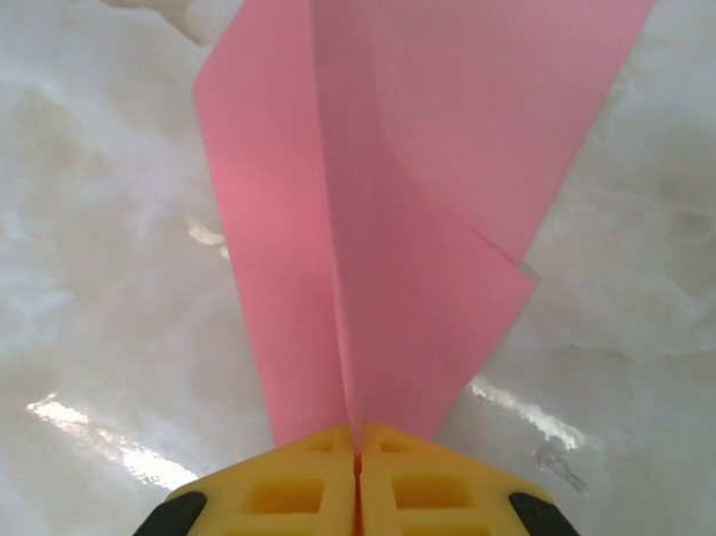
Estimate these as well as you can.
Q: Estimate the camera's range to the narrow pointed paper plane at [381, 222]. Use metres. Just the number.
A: 0.112
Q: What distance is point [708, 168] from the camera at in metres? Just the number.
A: 0.113
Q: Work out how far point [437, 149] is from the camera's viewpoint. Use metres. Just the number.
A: 0.113
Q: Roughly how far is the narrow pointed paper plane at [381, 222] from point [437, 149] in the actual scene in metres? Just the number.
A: 0.023
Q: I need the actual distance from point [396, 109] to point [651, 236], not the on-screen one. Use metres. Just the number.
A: 0.071
